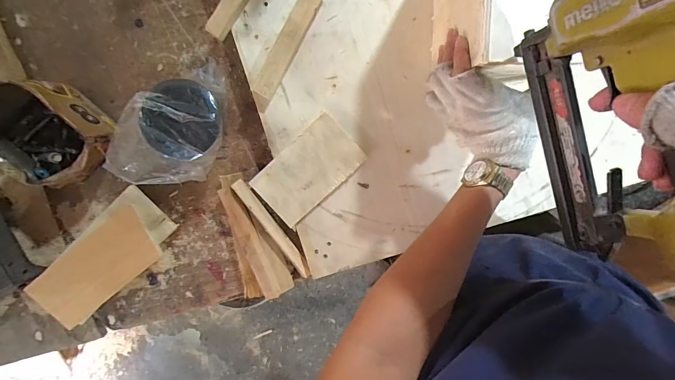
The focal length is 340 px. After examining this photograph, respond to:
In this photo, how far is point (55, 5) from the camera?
1.619ft

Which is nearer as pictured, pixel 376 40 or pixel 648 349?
pixel 648 349

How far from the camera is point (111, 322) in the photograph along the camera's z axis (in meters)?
0.57

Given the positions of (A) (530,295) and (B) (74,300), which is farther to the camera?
(B) (74,300)

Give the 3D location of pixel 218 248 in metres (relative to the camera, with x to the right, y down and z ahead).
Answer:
(-0.193, 0.095, 0.556)

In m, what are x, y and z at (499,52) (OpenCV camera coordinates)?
(0.152, -0.129, 0.321)

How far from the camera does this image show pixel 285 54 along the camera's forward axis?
0.47 metres

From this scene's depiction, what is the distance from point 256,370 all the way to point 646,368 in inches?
55.46

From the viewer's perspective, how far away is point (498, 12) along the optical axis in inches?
12.43

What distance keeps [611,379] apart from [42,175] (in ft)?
2.19

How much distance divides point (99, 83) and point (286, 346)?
118.3cm

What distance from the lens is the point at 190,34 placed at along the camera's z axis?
50.3cm

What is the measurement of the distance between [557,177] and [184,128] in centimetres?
43.0

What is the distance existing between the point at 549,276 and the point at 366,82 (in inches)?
13.09

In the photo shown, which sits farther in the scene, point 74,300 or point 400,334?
point 74,300

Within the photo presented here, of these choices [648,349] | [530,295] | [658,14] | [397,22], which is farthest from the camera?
[397,22]

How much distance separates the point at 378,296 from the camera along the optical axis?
0.34 m

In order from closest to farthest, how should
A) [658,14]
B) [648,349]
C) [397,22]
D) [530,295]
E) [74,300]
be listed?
[658,14], [648,349], [530,295], [397,22], [74,300]

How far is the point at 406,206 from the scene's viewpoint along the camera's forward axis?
51.1 centimetres

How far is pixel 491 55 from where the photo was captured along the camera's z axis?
32.2cm

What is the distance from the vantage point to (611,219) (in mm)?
265

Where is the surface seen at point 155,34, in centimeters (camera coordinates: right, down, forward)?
(-26.9, -22.9, 50.6)

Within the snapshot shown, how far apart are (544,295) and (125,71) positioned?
607 mm
